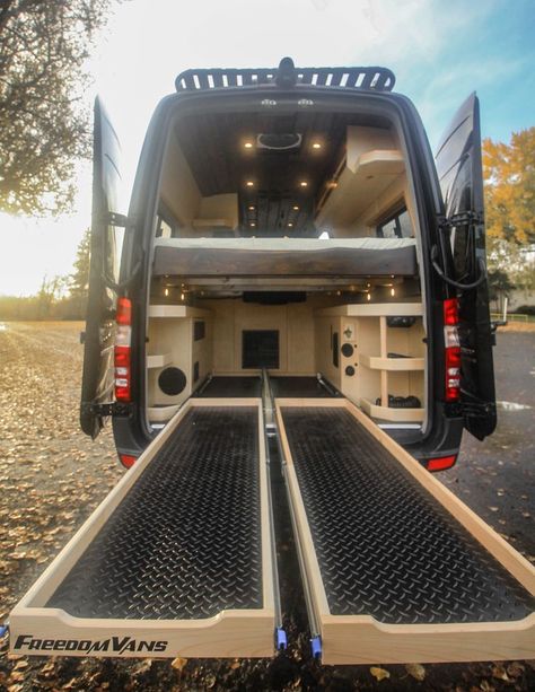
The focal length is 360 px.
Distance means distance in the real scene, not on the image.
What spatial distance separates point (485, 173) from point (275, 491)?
25574mm

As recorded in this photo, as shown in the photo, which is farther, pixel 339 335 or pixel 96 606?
pixel 339 335

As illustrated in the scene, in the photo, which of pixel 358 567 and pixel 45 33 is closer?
pixel 358 567

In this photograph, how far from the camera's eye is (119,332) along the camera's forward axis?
2043 mm

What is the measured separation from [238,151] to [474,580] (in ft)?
13.6

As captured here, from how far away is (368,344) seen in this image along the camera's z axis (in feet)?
9.30

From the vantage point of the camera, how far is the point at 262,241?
7.75 feet

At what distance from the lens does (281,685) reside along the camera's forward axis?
155 centimetres

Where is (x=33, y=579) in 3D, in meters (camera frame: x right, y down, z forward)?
(-1.42, 1.41, 2.18)

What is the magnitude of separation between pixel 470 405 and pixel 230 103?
7.64ft

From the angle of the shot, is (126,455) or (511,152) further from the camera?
(511,152)

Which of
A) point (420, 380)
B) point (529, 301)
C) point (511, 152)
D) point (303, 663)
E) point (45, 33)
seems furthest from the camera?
point (529, 301)

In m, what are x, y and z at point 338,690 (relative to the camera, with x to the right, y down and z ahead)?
(0.30, 1.46, 1.53)

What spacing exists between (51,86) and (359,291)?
10400mm

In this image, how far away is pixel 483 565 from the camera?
1235 millimetres

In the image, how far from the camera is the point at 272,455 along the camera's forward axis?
8.48 ft

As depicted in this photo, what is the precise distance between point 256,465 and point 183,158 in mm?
3401

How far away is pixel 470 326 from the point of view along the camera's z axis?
203 cm

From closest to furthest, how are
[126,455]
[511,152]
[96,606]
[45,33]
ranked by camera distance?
[96,606]
[126,455]
[45,33]
[511,152]

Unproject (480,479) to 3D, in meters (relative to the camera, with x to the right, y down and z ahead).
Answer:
(2.09, 1.31, 3.53)

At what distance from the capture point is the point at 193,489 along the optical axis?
173 centimetres

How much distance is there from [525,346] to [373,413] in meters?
15.1

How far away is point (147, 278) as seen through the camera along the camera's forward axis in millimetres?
2111
